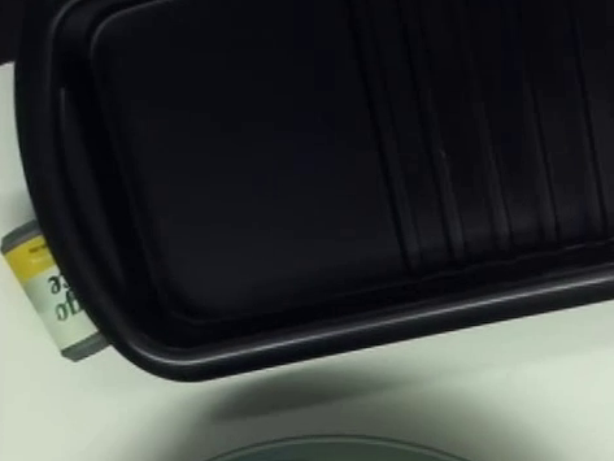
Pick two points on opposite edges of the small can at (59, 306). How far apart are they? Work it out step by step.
Actual size: about 5.4 cm
Endpoints: (14, 230), (89, 356)
Size in pixels = sqrt((89 - 14)^2 + (356 - 230)^2) = 147 px
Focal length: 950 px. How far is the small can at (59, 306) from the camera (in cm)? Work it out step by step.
Distance = focal length * actual size / size in pixels = 950 * 5.4 / 147 = 34.9 cm
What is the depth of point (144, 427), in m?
0.399
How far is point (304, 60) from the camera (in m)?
0.348
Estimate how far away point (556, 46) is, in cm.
33.7
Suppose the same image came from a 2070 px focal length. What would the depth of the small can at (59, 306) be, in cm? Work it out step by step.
Distance = focal length * actual size / size in pixels = 2070 * 5.4 / 147 = 76.0 cm
